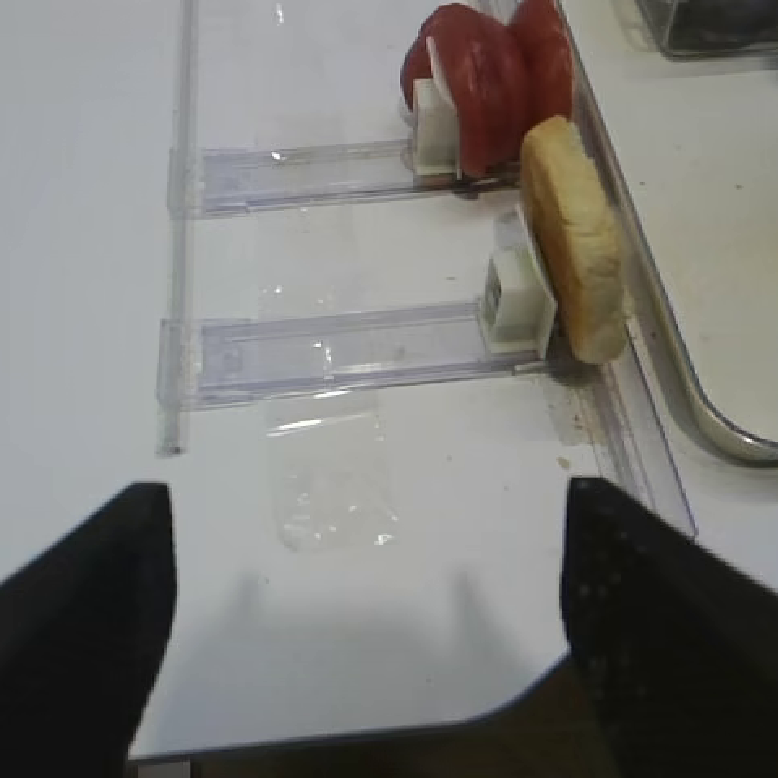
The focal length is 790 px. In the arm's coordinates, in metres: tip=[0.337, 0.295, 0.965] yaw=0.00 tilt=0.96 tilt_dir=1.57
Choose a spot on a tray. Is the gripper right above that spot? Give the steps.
Tray: at (726, 428)
Spot straight below the gripper: (366, 712)
Offset right in the picture ≈ 0.128 m
Offset up in the picture ≈ 0.088 m
Picture right, in the arm's axes = (cos(yaw), sin(yaw)) = (cos(0.00), sin(0.00)) = (1.000, 0.000)
Picture up, in the arm's axes = (-sin(yaw), cos(yaw)) = (0.000, 1.000)
Move = offset right × picture right + offset up × picture up = 0.128 × (1.000, 0.000) + 0.088 × (0.000, 1.000) = (0.128, 0.088) m
Target = tip + move = (0.337, 0.295) + (0.128, 0.088) = (0.465, 0.383) m
Distance to move = √(0.128² + 0.088²) = 0.155 m
Lined up (within 0.02 m)? 0.155 ≥ 0.02, so no
